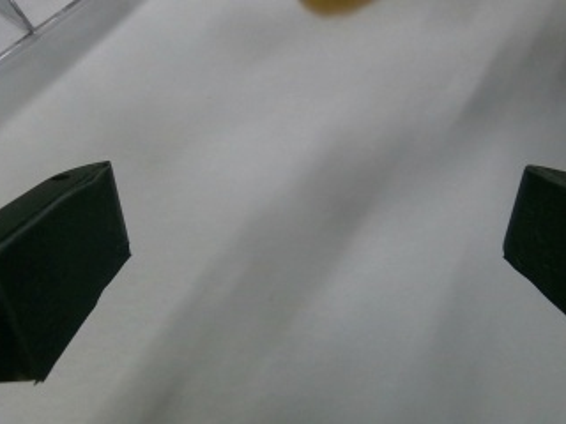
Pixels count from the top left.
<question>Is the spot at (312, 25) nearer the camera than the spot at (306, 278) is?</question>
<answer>no</answer>
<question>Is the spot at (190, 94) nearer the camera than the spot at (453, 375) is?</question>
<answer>no</answer>
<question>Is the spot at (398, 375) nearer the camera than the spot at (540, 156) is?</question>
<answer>yes</answer>
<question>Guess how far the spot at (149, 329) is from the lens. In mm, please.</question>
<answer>142 mm</answer>
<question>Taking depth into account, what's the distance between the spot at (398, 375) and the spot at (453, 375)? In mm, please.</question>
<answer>21 mm</answer>
